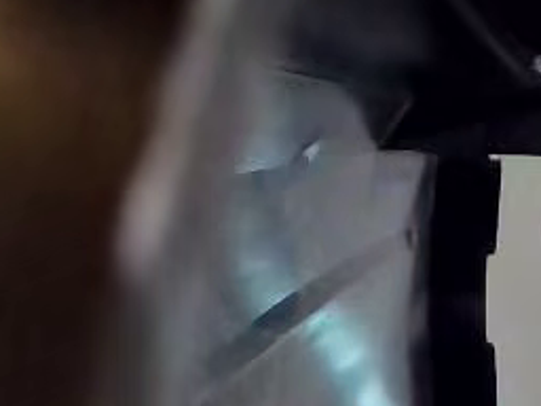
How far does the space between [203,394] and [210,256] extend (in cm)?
1.8

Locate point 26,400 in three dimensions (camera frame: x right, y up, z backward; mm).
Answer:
(-25, -20, -65)

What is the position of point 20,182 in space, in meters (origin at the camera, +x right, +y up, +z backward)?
(-0.031, 0.003, -0.077)

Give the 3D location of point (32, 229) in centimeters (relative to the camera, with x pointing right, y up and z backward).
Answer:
(-2.8, -0.3, -7.4)

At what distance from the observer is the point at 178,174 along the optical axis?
0.080 meters

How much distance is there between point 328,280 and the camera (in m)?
0.107

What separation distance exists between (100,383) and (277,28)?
0.162 feet

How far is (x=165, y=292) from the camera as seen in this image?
0.076 m

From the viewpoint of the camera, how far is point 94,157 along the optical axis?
79 millimetres

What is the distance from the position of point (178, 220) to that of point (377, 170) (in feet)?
0.157

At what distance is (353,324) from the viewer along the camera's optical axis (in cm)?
11.1

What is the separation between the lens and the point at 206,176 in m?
0.083

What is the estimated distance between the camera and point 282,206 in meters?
0.095

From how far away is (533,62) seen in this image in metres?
0.096

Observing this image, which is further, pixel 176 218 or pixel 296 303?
pixel 296 303

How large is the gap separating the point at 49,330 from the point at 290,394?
0.042 m

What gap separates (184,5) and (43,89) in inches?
0.87

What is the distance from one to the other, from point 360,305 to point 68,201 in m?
0.057

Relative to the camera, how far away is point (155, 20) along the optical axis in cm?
8.3
